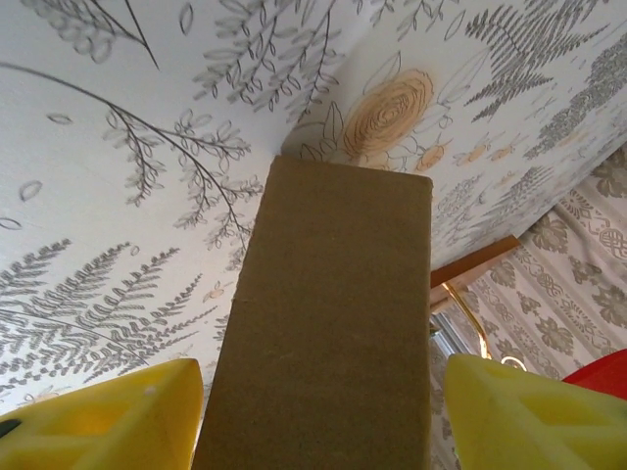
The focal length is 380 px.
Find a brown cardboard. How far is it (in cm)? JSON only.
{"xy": [320, 382], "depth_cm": 8.4}
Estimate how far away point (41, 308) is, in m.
0.128
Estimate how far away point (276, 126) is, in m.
0.115
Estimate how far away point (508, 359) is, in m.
0.773
